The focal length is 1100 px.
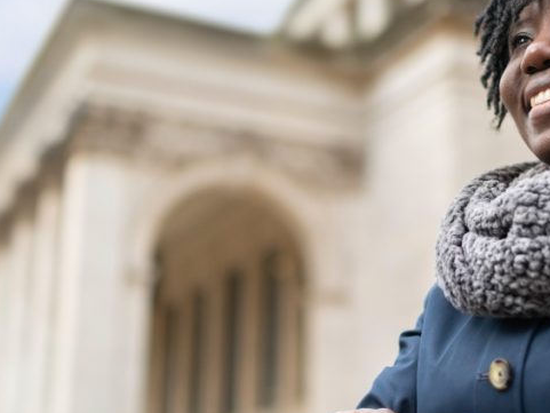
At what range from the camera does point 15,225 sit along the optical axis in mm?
24239

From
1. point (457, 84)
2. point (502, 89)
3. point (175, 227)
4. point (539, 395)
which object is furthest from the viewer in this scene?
point (175, 227)

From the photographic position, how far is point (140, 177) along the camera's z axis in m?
19.2

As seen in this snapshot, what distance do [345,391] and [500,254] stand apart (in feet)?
61.1

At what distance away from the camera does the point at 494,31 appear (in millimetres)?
2165

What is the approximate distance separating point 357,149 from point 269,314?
6.33 m

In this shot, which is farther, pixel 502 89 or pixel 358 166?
pixel 358 166

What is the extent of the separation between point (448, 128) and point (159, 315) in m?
16.3

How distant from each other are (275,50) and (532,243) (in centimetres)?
1900

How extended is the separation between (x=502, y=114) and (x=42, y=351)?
1848cm

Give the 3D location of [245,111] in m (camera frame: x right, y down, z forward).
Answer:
(-0.53, -1.73, 20.14)

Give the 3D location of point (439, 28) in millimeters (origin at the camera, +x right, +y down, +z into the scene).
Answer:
(2796, -3035, 18512)

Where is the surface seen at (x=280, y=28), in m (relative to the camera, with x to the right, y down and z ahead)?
(0.25, -7.24, 44.79)

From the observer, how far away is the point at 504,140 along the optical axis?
18.3 metres

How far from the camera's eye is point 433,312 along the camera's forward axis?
2007mm

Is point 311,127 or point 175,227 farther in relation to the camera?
point 175,227

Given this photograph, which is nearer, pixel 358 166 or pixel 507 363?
pixel 507 363

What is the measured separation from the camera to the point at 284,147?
20.3m

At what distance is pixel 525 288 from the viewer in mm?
1625

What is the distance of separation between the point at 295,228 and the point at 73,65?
4.94 metres

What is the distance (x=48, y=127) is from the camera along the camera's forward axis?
2207 cm

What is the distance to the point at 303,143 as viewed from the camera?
20.5 m

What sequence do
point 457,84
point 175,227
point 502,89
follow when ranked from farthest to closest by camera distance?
point 175,227 > point 457,84 > point 502,89
